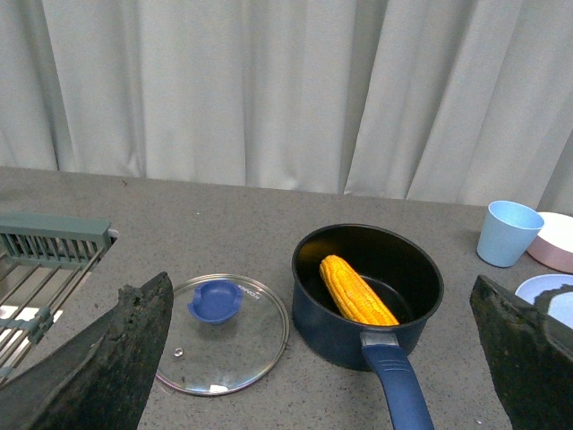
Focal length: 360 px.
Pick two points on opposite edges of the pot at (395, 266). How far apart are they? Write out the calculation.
True span ≈ 14.1 cm
Opposite edges: (294, 321), (422, 330)
Apparent span = √((422 − 294)² + (330 − 321)²) = 128 px
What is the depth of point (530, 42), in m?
0.56
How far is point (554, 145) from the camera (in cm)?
63.7
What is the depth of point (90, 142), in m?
0.69
